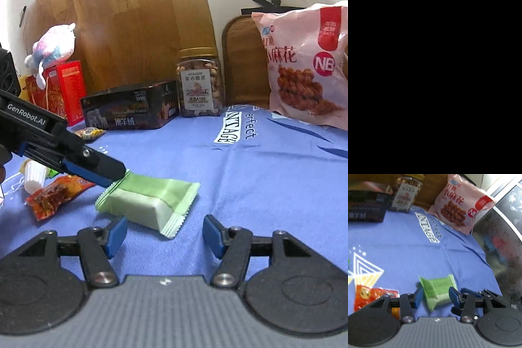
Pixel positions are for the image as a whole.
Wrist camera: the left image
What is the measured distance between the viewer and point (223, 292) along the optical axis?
0.051 m

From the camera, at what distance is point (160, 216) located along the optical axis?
0.141 m

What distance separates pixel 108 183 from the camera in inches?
6.10

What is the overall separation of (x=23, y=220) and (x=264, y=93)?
512 mm

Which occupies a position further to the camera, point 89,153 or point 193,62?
point 193,62

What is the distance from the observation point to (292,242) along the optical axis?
0.247 feet

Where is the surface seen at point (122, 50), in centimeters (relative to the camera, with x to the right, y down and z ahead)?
(-14.1, -34.9, 48.7)

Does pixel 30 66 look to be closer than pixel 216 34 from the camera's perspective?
No

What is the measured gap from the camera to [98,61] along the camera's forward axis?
1.730 feet

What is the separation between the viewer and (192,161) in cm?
24.0

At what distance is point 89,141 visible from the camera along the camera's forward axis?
37.3 cm

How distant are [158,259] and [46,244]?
83 mm

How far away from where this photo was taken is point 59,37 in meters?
0.420

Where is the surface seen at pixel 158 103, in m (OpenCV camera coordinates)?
(-0.028, -0.134, 0.372)

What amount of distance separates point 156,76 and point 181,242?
1.592 ft

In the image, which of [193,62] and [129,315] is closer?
[129,315]

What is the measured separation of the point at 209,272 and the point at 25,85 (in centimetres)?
75.4
